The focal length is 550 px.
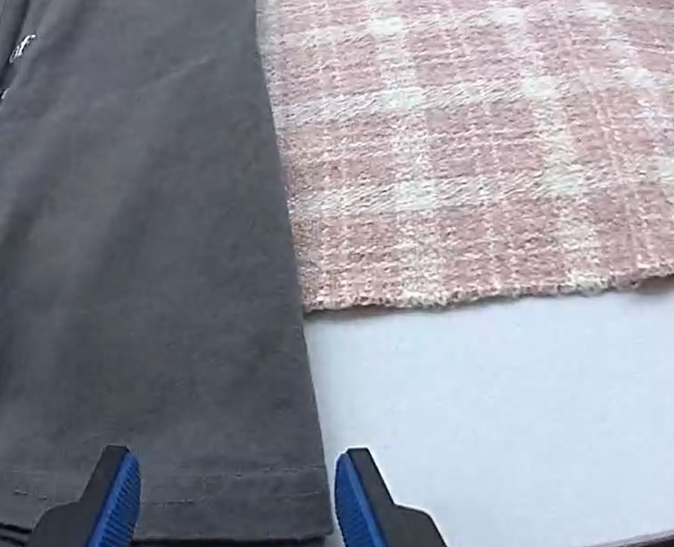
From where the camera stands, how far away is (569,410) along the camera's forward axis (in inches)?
5.18

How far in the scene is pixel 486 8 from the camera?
0.188 m

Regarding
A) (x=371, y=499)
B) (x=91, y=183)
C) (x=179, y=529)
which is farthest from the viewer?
(x=91, y=183)

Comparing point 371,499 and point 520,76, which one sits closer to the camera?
point 371,499

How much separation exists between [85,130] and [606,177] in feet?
0.570

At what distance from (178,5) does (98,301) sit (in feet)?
0.414

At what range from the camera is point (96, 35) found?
0.645 ft

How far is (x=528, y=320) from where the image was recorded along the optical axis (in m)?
0.142

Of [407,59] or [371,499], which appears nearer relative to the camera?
[371,499]

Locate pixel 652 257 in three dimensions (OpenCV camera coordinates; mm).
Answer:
(91, -6, 140)

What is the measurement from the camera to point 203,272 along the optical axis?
153 millimetres

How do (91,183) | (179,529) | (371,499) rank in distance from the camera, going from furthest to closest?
(91,183)
(179,529)
(371,499)

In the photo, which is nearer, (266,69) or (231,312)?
(231,312)

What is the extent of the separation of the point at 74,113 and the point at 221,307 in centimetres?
10.1

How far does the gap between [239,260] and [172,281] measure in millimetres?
20

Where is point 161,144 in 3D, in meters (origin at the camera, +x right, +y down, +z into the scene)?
(-0.056, -0.043, 0.170)

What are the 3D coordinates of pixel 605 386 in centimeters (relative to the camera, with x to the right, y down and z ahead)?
(7.2, 2.8, 13.2)

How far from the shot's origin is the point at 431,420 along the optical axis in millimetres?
136

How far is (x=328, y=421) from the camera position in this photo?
139mm

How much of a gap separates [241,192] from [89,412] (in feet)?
0.257

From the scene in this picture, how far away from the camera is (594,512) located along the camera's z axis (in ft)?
0.392

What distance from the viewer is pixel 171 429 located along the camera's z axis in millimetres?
137

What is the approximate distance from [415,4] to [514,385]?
0.143m
